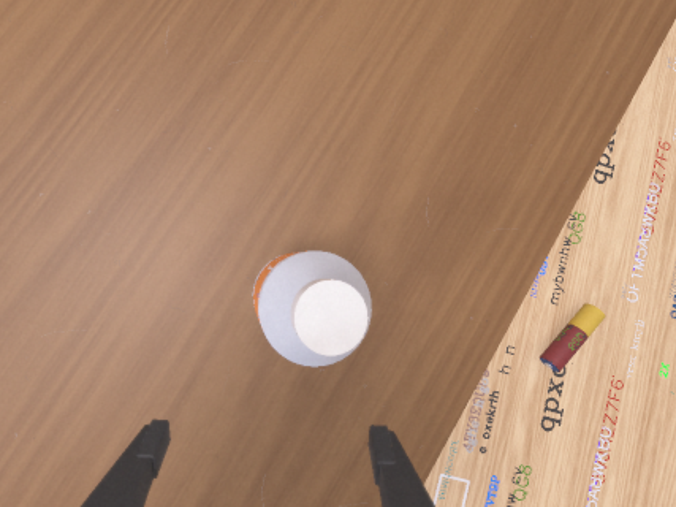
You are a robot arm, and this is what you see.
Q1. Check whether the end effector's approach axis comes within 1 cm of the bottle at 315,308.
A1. No.

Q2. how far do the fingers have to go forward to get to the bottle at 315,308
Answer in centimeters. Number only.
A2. 4.7

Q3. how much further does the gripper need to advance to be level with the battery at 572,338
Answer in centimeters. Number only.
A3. 15.3

